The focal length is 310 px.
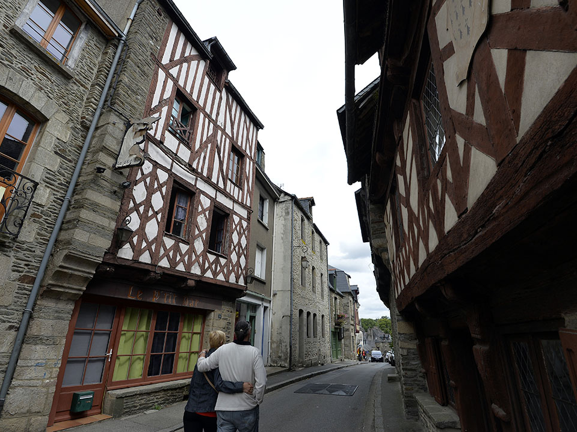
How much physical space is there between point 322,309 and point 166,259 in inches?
565

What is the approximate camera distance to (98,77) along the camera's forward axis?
20.0 feet

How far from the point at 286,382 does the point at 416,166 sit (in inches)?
346

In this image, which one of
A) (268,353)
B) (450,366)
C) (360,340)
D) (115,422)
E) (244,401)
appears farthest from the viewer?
(360,340)

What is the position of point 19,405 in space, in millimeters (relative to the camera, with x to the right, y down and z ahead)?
(-3698, 2614, 4246)

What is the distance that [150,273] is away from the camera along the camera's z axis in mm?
6241

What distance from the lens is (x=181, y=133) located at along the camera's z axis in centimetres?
796

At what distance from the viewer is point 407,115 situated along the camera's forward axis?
3.65 m

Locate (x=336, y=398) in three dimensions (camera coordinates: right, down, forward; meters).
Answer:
(1.24, 4.75, 8.00)

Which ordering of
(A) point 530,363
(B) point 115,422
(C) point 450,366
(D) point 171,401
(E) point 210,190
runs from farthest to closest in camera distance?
(E) point 210,190, (D) point 171,401, (B) point 115,422, (C) point 450,366, (A) point 530,363

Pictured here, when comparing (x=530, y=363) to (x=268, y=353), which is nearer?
(x=530, y=363)

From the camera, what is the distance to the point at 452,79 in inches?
83.0

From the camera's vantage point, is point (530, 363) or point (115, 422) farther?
point (115, 422)

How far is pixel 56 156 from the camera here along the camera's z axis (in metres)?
5.21

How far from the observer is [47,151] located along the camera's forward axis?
5.06m

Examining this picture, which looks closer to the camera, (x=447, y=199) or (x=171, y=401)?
(x=447, y=199)

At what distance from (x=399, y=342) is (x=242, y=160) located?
284 inches

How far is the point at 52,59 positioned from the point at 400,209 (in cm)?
632

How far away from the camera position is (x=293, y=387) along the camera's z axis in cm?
949

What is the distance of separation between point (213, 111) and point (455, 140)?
320 inches

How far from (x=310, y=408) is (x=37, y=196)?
664cm

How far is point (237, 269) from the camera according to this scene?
912 centimetres

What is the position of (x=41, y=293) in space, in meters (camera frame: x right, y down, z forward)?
(-3.73, 1.17, 4.66)
